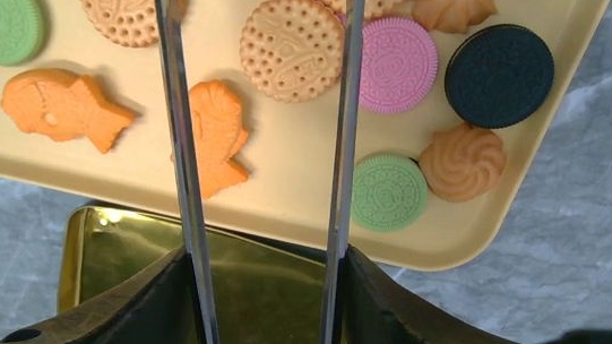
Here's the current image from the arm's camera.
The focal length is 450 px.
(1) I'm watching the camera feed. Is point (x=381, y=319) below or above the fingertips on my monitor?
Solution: Below.
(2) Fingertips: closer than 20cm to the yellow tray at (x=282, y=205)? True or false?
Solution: True.
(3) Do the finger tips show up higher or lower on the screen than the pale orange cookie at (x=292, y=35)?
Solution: Lower.
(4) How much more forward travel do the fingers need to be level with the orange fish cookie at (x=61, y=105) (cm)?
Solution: Roughly 9.1cm.
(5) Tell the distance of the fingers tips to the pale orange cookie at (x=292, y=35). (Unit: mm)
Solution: Roughly 102mm.
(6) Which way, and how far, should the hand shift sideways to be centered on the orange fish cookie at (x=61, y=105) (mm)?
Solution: 103mm to the left.
